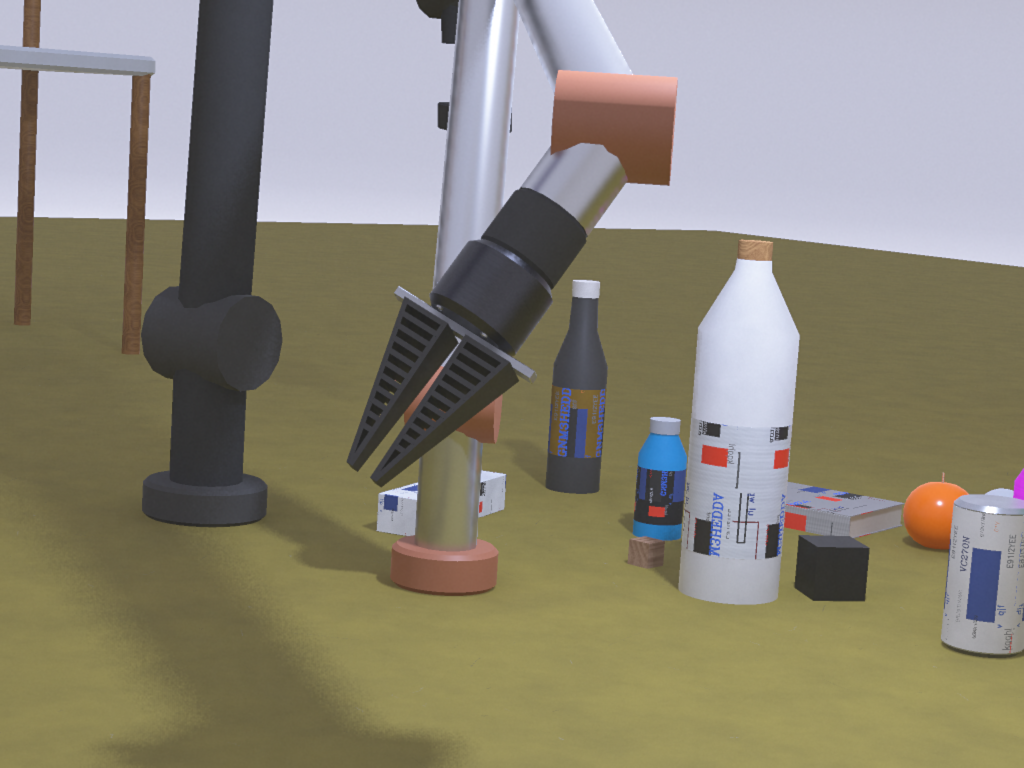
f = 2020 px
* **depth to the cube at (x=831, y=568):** 177 cm
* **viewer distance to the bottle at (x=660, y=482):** 198 cm
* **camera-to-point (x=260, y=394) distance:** 280 cm
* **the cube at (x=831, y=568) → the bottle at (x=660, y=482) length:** 26 cm
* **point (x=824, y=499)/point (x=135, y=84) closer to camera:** point (x=824, y=499)
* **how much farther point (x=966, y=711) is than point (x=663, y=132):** 20 cm
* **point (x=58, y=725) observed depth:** 129 cm
